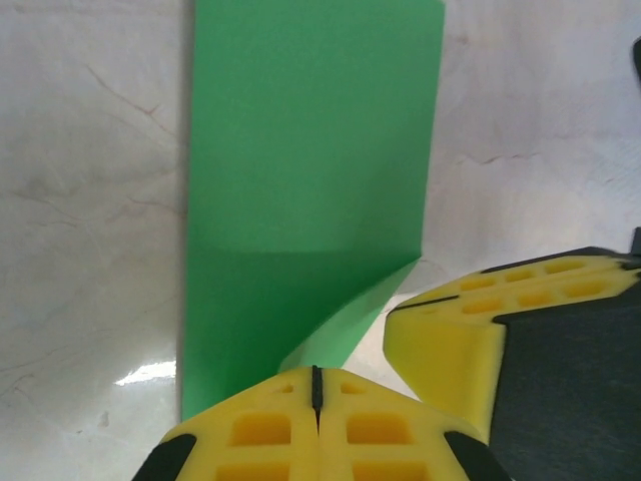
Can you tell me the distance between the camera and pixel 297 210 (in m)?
0.128

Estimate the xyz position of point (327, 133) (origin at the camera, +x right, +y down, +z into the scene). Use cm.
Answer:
(0.4, -3.6, 13.0)

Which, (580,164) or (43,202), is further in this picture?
(580,164)

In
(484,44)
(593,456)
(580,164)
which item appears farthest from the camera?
(580,164)

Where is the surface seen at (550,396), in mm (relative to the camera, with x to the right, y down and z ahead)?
(52, 34, 86)

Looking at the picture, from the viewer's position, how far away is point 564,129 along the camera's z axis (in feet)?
0.718

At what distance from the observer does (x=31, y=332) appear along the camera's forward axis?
0.299 feet

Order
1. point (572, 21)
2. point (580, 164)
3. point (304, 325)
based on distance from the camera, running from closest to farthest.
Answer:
point (304, 325)
point (572, 21)
point (580, 164)

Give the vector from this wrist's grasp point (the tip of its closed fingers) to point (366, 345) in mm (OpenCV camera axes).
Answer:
(19, 6, 62)

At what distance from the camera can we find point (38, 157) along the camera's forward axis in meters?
0.087

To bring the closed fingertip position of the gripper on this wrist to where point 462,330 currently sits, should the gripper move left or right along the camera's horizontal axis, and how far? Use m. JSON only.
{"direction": "right", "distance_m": 0.034}

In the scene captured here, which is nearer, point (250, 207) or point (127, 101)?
point (127, 101)

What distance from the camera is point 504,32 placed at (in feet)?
0.572

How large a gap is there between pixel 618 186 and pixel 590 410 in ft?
0.848

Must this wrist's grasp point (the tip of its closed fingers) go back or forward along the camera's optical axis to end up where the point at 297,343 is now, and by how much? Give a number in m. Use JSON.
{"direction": "forward", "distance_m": 0.043}

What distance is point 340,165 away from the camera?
135mm

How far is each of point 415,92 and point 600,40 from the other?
0.162 meters

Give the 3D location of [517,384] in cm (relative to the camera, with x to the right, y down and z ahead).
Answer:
(4.6, 3.2, 8.8)

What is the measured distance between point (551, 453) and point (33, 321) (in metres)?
0.123

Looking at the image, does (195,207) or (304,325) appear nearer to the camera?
(195,207)

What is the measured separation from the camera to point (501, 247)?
0.657 ft

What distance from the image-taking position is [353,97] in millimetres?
133

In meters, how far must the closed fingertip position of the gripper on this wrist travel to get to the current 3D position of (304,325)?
0.044

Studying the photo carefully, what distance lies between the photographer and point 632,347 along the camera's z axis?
3.08 inches

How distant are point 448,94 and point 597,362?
116 mm

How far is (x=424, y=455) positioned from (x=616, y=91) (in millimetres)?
292

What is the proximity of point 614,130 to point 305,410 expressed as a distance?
293 millimetres
